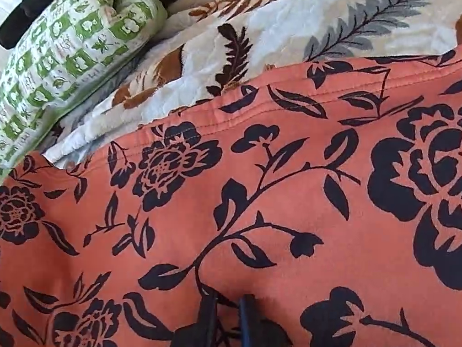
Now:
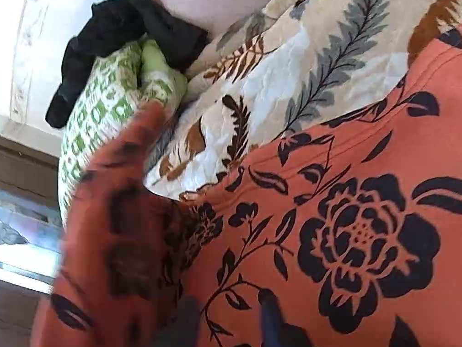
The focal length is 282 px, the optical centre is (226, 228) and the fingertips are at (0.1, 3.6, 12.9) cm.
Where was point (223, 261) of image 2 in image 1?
[224, 196]
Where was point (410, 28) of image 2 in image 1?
[457, 13]
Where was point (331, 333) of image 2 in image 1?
[441, 289]
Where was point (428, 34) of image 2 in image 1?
out of view
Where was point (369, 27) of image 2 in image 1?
out of view
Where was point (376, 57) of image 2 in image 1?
[421, 24]
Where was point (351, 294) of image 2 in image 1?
out of view
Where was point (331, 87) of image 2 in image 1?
[367, 35]
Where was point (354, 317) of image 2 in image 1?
out of view
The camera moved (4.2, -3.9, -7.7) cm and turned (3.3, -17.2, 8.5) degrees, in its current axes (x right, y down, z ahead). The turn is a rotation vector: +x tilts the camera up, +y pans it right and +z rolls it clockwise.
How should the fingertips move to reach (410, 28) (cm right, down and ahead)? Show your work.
In image 1: (457, 13)
Lens distortion: too large to triangulate
Estimated depth ≈ 14.9 cm
Right of the camera ≈ 15.1 cm
Down from the camera ≈ -16.4 cm
Offset = (right, down, depth) - fingertips = (15.1, -16.4, 14.9) - (0.1, 3.6, 12.9) = (15.0, -20.0, 2.0) cm
Is that point where the fingertips would close? no
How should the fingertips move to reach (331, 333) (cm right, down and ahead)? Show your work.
In image 1: (441, 289)
Lens distortion: too large to triangulate
Estimated depth ≈ 12.1 cm
Right of the camera ≈ 5.0 cm
Down from the camera ≈ 5.0 cm
Offset = (right, down, depth) - fingertips = (5.0, 5.0, 12.1) - (0.1, 3.6, 12.9) = (4.9, 1.4, -0.8) cm
Is that point where the fingertips would close? maybe
